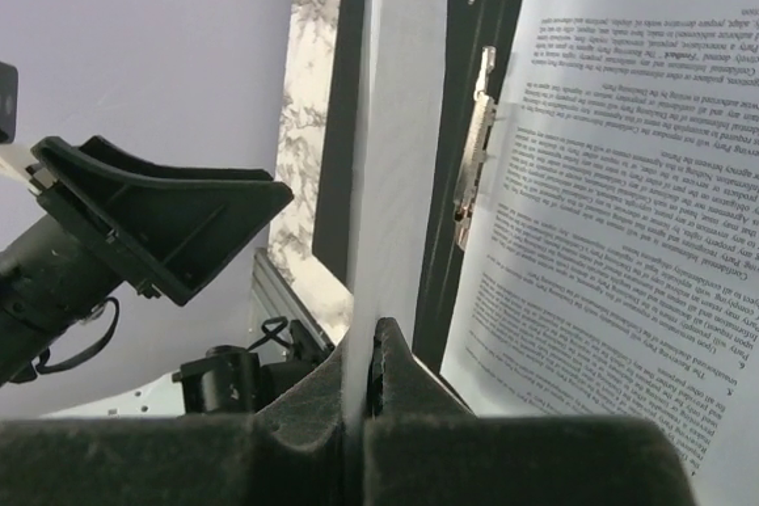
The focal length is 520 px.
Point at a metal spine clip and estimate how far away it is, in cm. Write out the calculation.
Pixel: (472, 161)
Edge pixels: (457, 244), (495, 48)
Size in pixels = sqrt((495 - 457)**2 + (244 - 48)**2) = 200 px
Actual size ~ 13.1 cm
Depth = focal length * actual size / size in pixels = 520 * 13.1 / 200 = 34.1 cm
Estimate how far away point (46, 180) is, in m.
0.261
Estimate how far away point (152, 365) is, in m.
0.801
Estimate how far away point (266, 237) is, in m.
0.797
